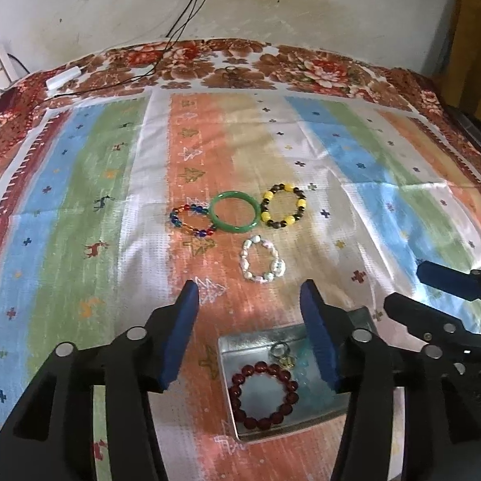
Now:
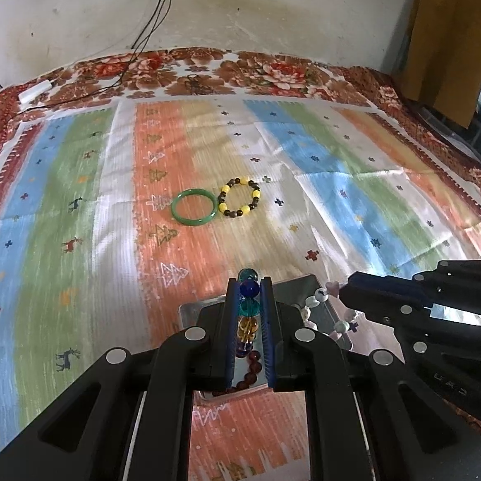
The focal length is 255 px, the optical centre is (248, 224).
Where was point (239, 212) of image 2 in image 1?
[283, 223]
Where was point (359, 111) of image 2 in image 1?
[401, 115]
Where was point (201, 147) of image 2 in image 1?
[241, 145]
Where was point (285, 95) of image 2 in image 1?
[327, 94]
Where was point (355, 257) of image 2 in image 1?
[400, 280]
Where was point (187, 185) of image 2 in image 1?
[226, 187]
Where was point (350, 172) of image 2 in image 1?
[396, 183]
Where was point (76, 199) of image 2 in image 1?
[103, 197]
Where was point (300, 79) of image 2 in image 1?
[342, 78]
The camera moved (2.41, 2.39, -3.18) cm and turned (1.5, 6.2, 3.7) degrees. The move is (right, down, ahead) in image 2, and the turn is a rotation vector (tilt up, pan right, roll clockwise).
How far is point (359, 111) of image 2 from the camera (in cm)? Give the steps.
Match in image 1: (401, 115)
Lens distortion: too large to triangulate
Depth: about 86.9 cm
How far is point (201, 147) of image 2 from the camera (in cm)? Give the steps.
Match in image 1: (241, 145)
Lens distortion: small
Corrected for the turn = (241, 145) rotated by (-1.5, -6.2, -3.7) degrees = (208, 153)
Disparity in x = 208 - 201 = 7 px, too small to triangulate
Depth: about 50.3 cm
